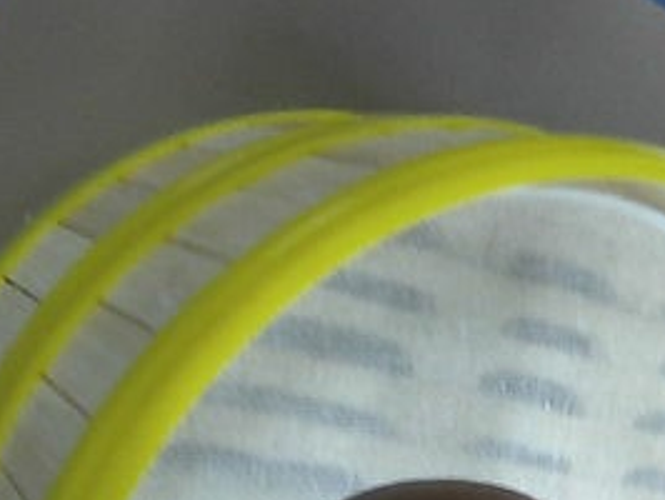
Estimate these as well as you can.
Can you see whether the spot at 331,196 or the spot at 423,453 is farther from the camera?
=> the spot at 423,453
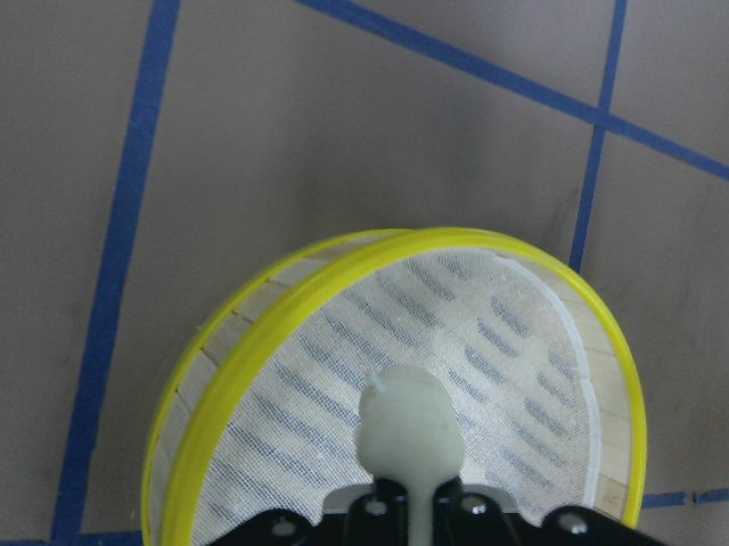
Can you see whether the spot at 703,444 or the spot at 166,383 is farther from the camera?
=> the spot at 703,444
